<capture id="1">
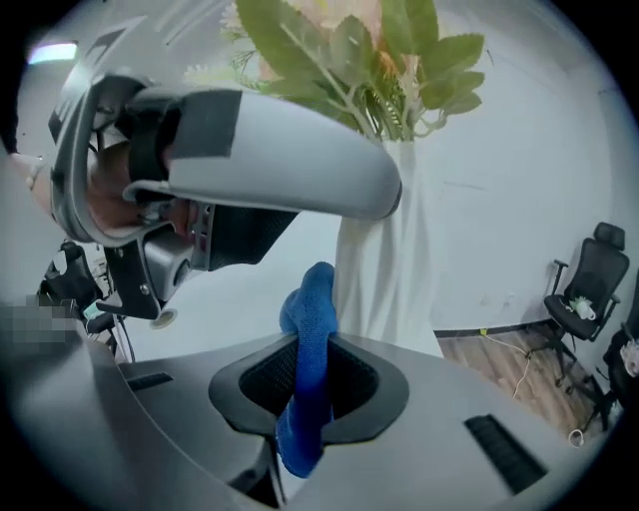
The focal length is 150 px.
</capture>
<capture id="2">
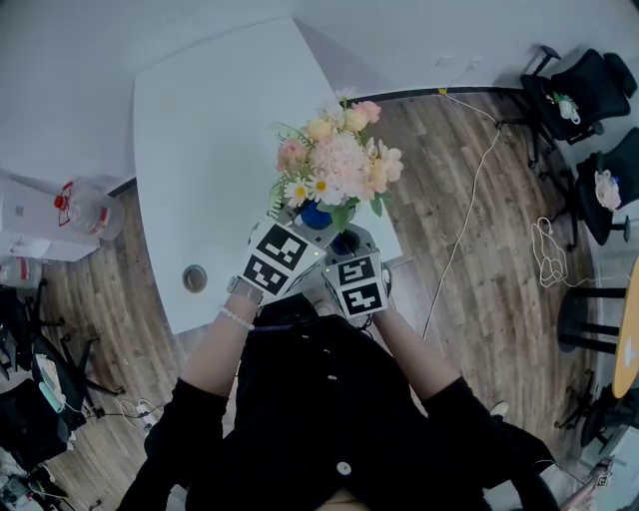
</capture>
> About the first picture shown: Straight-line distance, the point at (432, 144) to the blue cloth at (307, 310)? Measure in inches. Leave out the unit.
36.8
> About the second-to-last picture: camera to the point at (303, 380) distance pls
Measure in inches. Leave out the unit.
2.7
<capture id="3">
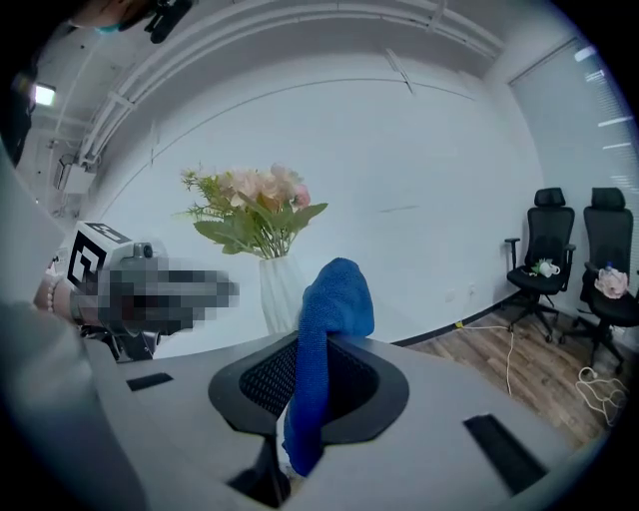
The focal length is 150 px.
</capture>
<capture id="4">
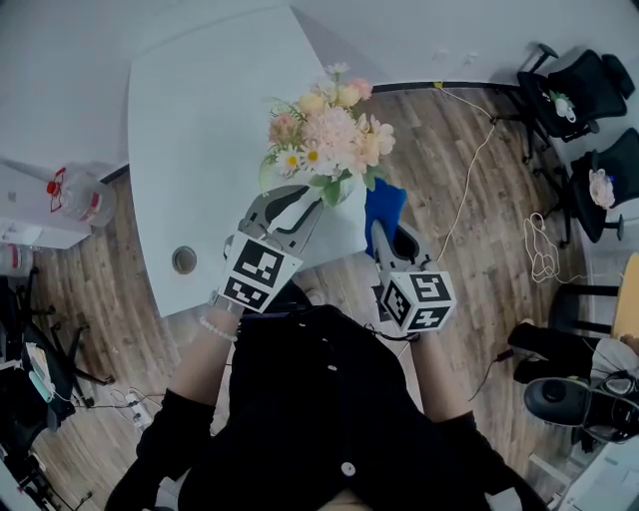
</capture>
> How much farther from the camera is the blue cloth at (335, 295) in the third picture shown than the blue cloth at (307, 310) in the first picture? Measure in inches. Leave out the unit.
0.9
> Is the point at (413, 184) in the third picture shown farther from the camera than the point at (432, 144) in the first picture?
yes
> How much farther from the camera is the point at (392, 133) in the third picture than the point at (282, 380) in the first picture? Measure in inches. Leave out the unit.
28.0
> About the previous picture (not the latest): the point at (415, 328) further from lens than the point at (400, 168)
yes
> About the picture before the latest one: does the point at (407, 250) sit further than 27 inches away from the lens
yes
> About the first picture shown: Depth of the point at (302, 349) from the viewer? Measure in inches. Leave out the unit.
2.9
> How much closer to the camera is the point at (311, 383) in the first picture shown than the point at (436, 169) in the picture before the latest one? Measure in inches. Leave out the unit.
28.4
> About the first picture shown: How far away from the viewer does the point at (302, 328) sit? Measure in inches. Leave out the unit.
3.0
